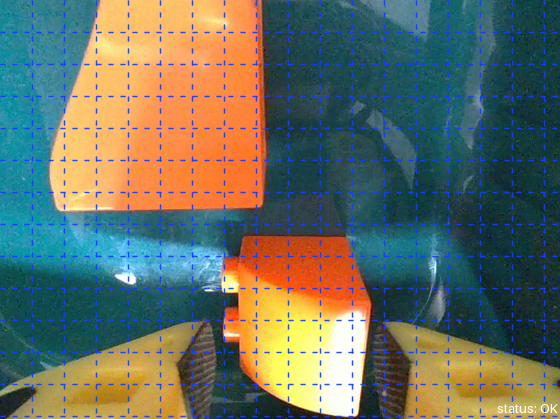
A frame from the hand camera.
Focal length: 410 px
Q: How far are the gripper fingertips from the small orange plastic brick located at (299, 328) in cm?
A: 0.7 cm
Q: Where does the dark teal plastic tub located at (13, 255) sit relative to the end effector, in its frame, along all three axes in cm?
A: Left: 7.7 cm, up: 0.8 cm and forward: 2.3 cm
